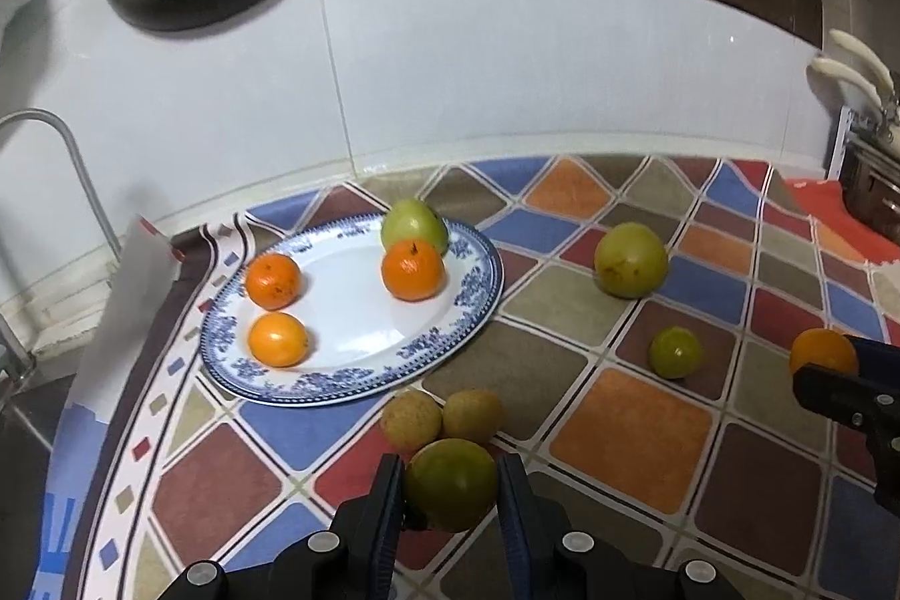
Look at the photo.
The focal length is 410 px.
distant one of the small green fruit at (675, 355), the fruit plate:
fruit plate
